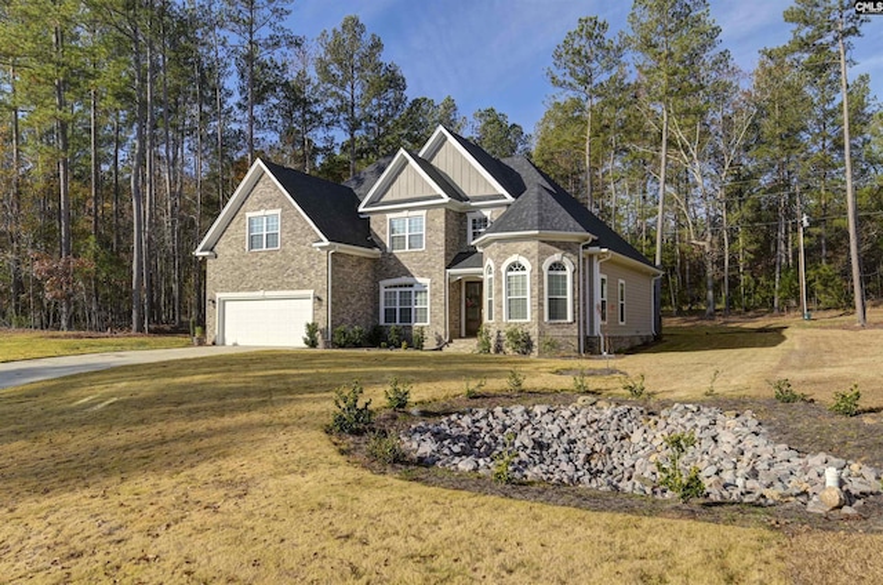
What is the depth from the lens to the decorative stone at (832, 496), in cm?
492.6
